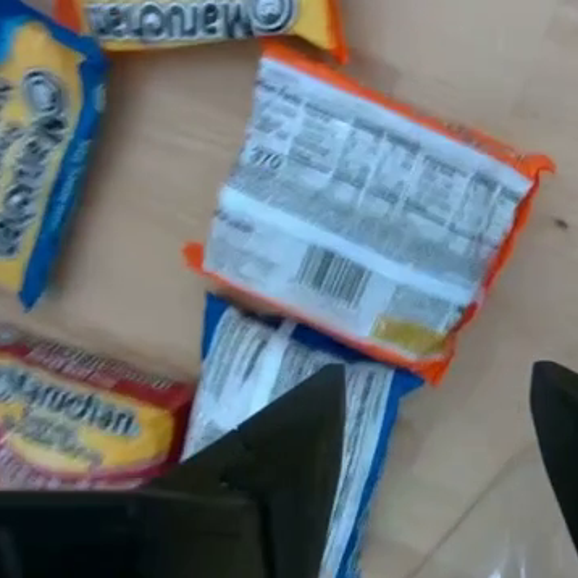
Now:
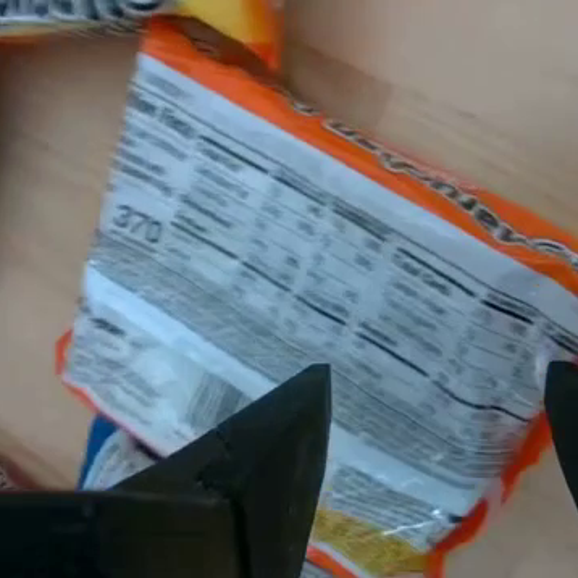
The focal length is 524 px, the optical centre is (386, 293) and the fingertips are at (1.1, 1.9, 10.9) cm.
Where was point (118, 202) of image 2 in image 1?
[251, 146]
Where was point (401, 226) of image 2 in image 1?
[426, 144]
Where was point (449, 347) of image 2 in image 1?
[455, 205]
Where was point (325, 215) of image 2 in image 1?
[382, 142]
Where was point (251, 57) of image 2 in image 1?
[329, 57]
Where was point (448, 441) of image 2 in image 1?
[457, 260]
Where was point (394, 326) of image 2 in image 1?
[424, 200]
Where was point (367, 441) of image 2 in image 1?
[412, 268]
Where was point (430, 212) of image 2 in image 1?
[440, 135]
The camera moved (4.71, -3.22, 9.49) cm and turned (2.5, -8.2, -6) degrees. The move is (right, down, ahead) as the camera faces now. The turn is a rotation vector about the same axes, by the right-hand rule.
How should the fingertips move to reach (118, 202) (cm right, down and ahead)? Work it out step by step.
Same point in image 1: (251, 146)
Lens distortion: small
Corrected for the turn = (251, 146) rotated by (-2.5, 8.2, 6) degrees = (344, 165)
Parallax in x = 344 - 118 = 226 px
Pixels from centre = 344 - 386 = -42 px
Depth = (focal length * move right - pixels from centre * move ahead) / parallax = (524 * 4.71 - (-42) * 9.49) / 226 = (2468.04 - (-398.58)) / 226 = 2866.62 / 226 = 12.7 cm
Right of the camera = (x - centre x) * depth / focal length = (118 - 386) * 12.7 / 524 = -6.5 cm
Down from the camera = (y - centre y) * depth / focal length = (202 - 293) * 12.7 / 524 = -2.2 cm
From the fingertips = (right, down, depth) - fingertips = (-6.5, -2.2, 12.7) - (1.1, 1.9, 10.9) = (-7.6, -4.1, 1.8) cm
Between the fingers? no
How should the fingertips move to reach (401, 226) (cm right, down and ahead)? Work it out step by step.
Same point in image 1: (426, 144)
Lens distortion: small
Corrected for the turn = (426, 144) rotated by (-2.5, 8.2, 6) degrees = (516, 174)
Parallax in x = 516 - 401 = 115 px
Pixels from centre = 516 - 386 = 130 px
Depth = (focal length * move right - pixels from centre * move ahead) / parallax = (524 * 4.71 - 130 * 9.49) / 115 = (2468.04 - 1233.7) / 115 = 1234.34 / 115 = 10.7 cm
Right of the camera = (x - centre x) * depth / focal length = (401 - 386) * 10.7 / 524 = 0.3 cm
Down from the camera = (y - centre y) * depth / focal length = (226 - 293) * 10.7 / 524 = -1.4 cm
From the fingertips = (right, down, depth) - fingertips = (0.3, -1.4, 10.7) - (1.1, 1.9, 10.9) = (-0.8, -3.3, -0.2) cm
Between the fingers? no
